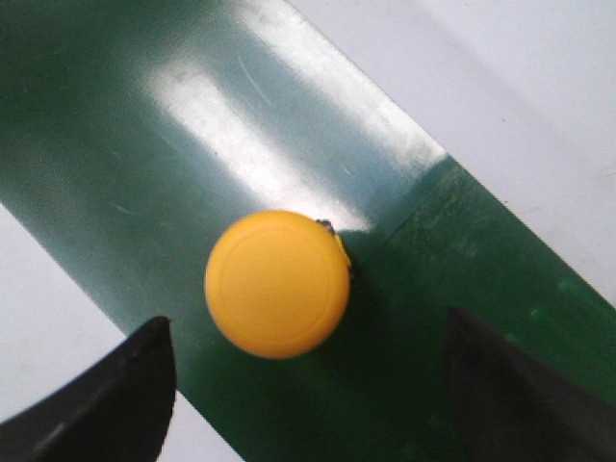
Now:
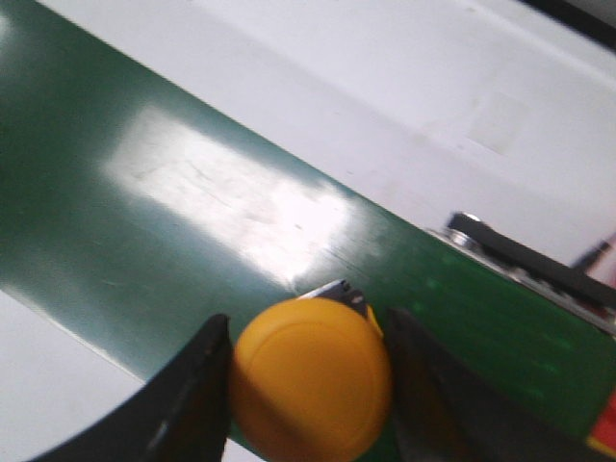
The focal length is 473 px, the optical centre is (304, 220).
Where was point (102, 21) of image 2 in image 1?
out of view
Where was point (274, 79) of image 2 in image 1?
[436, 63]
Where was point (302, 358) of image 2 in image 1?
moved
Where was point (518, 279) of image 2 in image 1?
out of view
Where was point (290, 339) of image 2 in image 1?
moved
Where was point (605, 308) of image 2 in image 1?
out of view
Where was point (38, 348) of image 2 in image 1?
[84, 327]
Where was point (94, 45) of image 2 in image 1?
out of view
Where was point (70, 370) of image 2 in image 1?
hidden
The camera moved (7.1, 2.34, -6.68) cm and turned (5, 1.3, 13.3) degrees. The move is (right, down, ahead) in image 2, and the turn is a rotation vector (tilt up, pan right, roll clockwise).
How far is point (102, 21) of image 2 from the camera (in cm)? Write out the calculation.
Match in image 1: out of view, so can't triangulate
Depth ≈ 35.9 cm
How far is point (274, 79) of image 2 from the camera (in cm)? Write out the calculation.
Match in image 1: (436, 63)
Lens distortion: small
Without the rotation = (436, 63) rotated by (-5, -1.3, -13.3) degrees = (388, 84)
Disparity in x = 388 − 274 = 114 px
Pixels from centre = 388 − 304 = 84 px
Depth = (focal length × move right − pixels from centre × move ahead) / disparity = (473 × 7.1 − 84 × (-6.68)) / 114 = (3358.3 − (-561.12)) / 114 = 3919.42 / 114 = 34.4 cm
